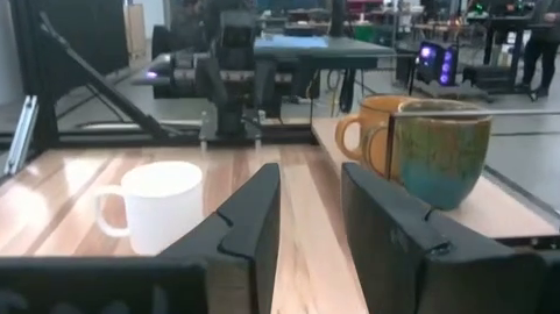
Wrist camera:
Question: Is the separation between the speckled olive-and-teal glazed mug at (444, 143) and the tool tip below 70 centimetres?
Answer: yes

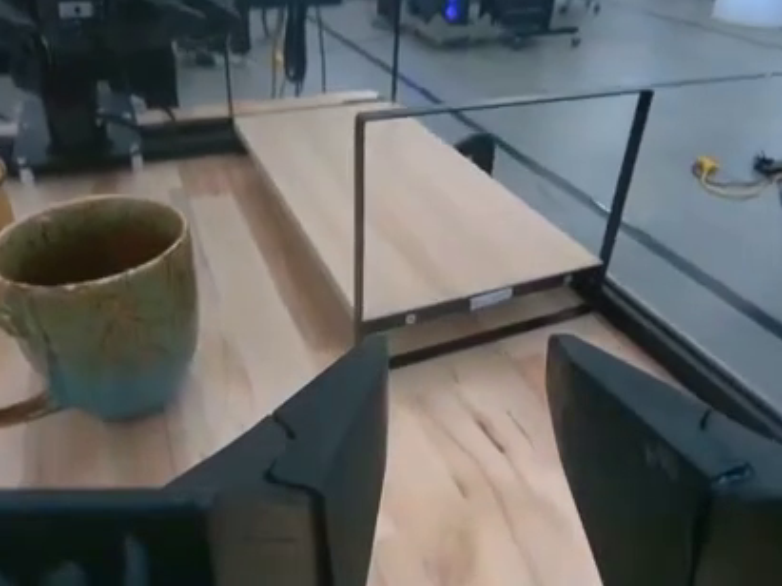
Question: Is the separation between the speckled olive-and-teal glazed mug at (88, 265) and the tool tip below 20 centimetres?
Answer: no

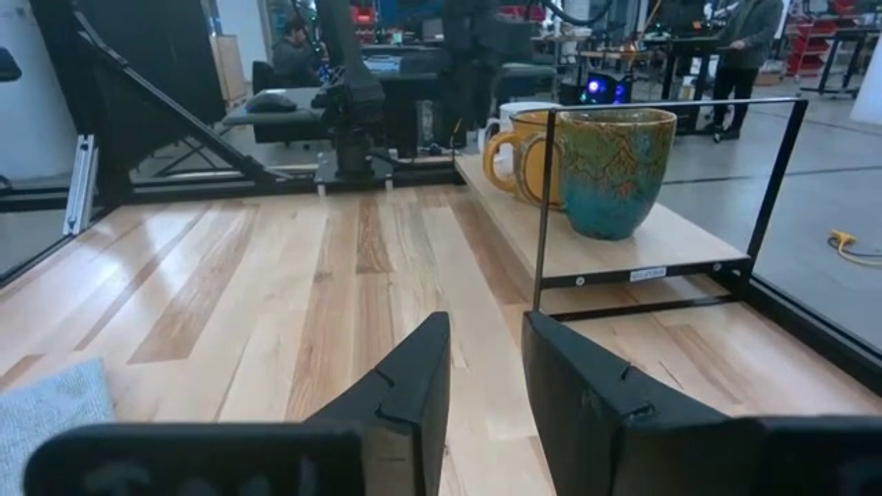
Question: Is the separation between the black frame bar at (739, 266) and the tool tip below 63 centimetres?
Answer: yes

